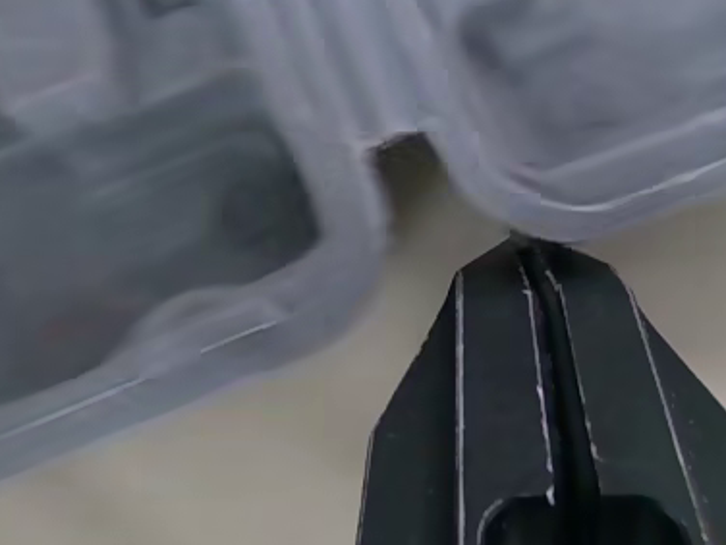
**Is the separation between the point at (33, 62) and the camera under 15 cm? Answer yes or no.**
yes

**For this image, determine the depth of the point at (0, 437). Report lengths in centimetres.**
8.8 cm

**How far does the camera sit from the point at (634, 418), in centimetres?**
6.1 cm

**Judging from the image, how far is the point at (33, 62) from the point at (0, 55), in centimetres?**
0.5 cm

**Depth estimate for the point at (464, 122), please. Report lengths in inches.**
3.3 in

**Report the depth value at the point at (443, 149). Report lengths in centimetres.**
8.5 cm

